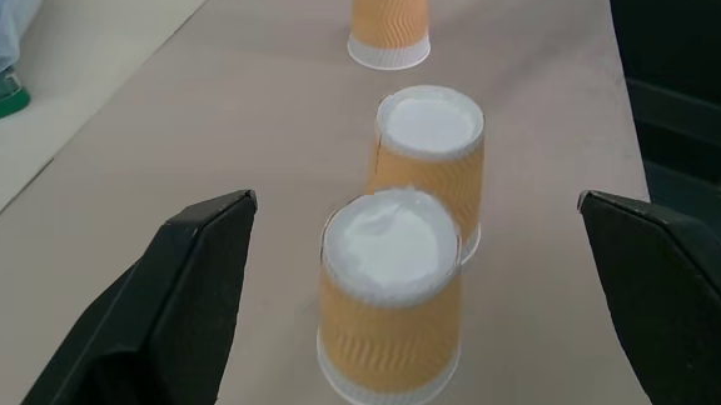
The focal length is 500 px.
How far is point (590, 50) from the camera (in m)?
0.421
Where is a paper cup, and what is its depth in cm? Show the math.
Position in the image: (389, 38)
Opposite edges: (353, 4), (427, 4)
Span in pixels = 427 - 353 = 74 px
Physical span ~ 5.7 cm
Depth = focal length * physical span / span in pixels = 500 * 5.7 / 74 = 38.5 cm
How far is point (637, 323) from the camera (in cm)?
8.2
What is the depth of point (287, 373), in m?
0.228
